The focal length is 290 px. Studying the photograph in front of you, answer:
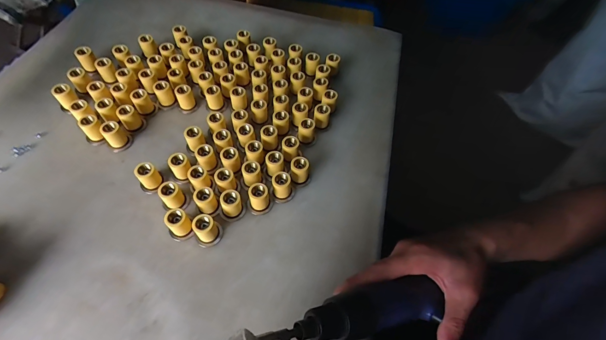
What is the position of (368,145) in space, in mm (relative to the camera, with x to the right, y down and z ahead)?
(95, -35, 426)

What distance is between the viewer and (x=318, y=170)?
0.39 metres

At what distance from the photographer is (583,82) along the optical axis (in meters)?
1.08

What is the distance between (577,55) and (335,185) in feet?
3.88

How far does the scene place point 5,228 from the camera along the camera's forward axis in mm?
324

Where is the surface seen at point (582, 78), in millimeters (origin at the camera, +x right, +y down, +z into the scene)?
(1004, -329, 1071)

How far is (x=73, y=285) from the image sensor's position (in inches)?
11.82

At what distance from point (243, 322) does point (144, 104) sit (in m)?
0.32

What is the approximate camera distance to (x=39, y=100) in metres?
0.42

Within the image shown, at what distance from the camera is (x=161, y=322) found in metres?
0.29

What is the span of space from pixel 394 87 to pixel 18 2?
1687mm

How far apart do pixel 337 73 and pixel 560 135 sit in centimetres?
132.1

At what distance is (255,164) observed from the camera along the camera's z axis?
0.36 m

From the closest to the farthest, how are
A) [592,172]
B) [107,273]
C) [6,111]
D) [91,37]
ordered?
[107,273] < [6,111] < [91,37] < [592,172]

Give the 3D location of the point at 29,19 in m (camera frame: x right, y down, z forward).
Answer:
(-1.353, -0.745, 1.446)

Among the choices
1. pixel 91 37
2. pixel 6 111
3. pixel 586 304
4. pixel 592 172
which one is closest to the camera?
pixel 586 304

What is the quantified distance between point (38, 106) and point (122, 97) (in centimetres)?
12.4

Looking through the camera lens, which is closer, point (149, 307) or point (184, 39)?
point (149, 307)

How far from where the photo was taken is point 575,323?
0.25 m

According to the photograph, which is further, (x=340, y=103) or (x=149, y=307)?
(x=340, y=103)

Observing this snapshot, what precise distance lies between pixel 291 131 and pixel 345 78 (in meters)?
0.14

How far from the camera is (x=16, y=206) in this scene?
0.34 meters

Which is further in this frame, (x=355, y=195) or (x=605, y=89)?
(x=605, y=89)
